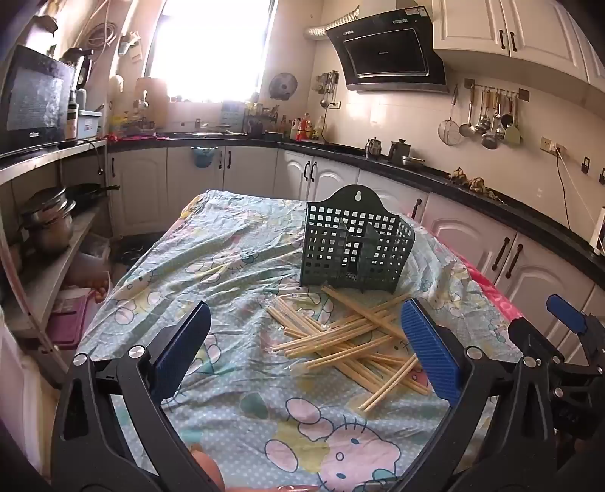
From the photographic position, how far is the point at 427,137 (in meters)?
1.241

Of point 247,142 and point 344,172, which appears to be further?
point 247,142

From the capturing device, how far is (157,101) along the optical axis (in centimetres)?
139.2

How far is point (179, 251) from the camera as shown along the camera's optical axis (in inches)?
15.99

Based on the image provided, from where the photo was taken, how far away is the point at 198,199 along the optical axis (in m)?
0.685

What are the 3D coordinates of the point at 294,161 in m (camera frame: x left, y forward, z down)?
(0.054, 1.549, -0.547)

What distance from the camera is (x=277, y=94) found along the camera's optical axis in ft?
6.395

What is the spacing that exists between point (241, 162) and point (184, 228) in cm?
120.6

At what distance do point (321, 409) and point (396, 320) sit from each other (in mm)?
193

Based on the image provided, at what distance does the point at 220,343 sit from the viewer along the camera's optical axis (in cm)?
24.6

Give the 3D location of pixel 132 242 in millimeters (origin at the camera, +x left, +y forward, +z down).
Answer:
(1152, 1281, 8)

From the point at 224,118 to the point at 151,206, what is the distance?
105.3cm

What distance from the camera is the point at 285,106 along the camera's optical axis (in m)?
2.041

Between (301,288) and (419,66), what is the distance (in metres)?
1.514

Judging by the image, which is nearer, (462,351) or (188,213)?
(462,351)

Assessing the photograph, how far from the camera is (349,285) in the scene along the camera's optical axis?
15.18 inches

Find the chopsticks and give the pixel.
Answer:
(352, 337)

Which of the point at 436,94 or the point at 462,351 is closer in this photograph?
the point at 462,351

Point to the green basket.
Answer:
(356,242)
